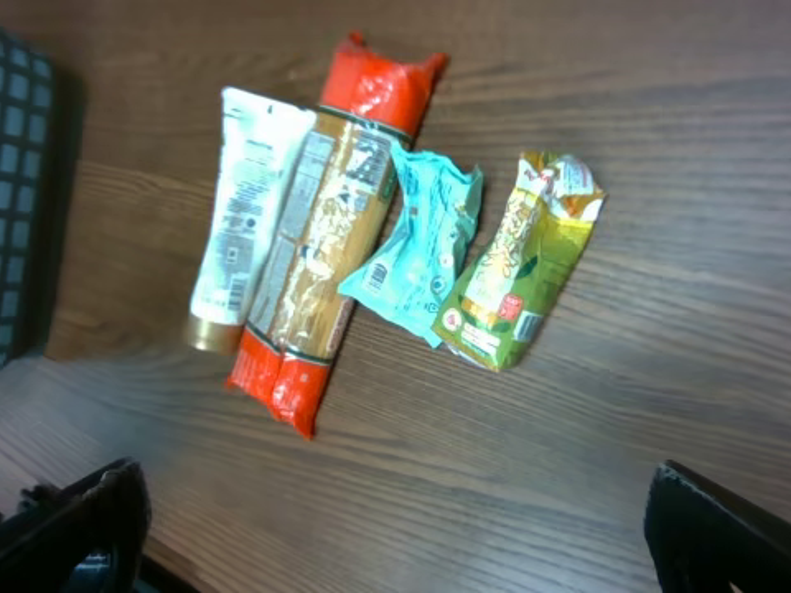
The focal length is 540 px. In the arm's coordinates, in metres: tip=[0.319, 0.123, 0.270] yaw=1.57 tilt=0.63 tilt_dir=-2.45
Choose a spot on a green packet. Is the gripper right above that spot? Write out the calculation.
Green packet: pixel (404, 279)
Spot straight below the gripper: (577, 363)
Gap right in the picture ~ -0.112 m
Gap up in the picture ~ 0.057 m
Picture right, in the arm's axes = (cos(yaw), sin(yaw)) = (cos(1.57), sin(1.57)) = (0.001, 1.000)
Picture up, in the arm's axes = (-sin(yaw), cos(yaw)) = (-1.000, 0.001)
Move = gap right * picture right + gap up * picture up = -0.112 * (0.001, 1.000) + 0.057 * (-1.000, 0.001) = (-0.057, -0.112) m
Target = tip + move = (0.319, 0.123) + (-0.057, -0.112) = (0.262, 0.011) m
Distance to move = sqrt((-0.057)**2 + (-0.112)**2) = 0.126 m
Lined up (within 0.02 m)? 0.126 >= 0.02, so no
